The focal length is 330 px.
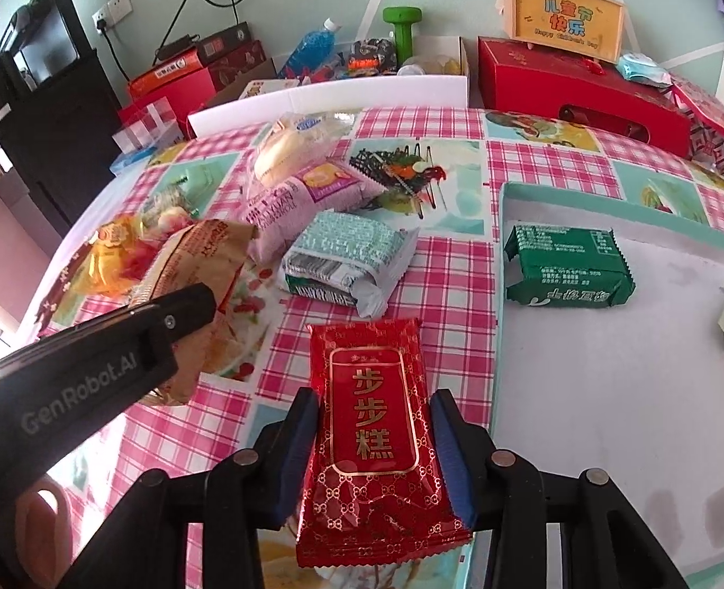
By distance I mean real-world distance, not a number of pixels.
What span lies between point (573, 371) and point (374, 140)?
25.7cm

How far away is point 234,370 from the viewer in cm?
17.8

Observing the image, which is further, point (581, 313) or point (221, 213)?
point (221, 213)

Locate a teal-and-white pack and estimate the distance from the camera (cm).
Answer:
(344, 255), 17.9 cm

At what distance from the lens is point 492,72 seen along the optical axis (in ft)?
1.113

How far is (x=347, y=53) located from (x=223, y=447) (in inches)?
26.15

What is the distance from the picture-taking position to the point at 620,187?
209 mm

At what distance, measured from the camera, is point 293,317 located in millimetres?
193

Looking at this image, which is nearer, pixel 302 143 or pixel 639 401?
pixel 639 401

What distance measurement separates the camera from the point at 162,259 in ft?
0.421

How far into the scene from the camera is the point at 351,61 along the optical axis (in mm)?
490

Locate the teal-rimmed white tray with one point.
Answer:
(503, 308)

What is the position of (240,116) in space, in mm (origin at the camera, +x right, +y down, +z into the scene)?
(-173, -255, 392)

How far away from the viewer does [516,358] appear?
0.152 metres

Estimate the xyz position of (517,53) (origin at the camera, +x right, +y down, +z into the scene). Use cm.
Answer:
(23.4, -37.7, 35.7)

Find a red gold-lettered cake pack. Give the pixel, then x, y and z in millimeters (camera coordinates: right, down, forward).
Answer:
[373,440], at (4, 49, 102)

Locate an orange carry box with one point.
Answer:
(563,17)

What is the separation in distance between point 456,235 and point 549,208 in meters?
0.070

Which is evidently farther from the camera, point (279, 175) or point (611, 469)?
point (279, 175)

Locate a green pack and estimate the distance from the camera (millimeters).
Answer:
(566,268), 147 millimeters

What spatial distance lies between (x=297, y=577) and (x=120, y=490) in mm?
133

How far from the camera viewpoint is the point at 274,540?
121 mm
